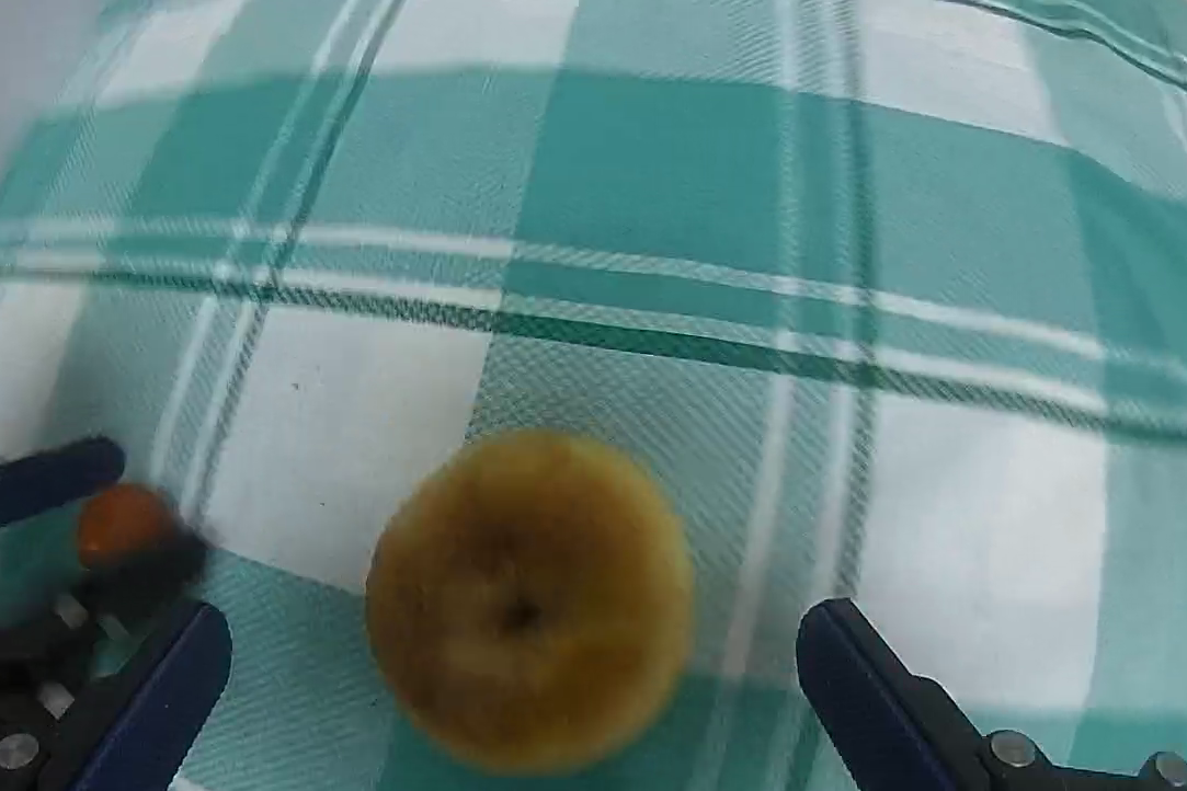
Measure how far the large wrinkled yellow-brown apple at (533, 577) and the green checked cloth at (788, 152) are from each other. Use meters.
I get 0.148 m.
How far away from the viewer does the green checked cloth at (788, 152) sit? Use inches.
Roughly 7.0 in from the viewpoint.
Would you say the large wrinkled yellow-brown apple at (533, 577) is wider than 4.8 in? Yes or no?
no
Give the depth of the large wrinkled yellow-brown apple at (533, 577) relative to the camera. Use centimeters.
Approximately 10.9 cm.
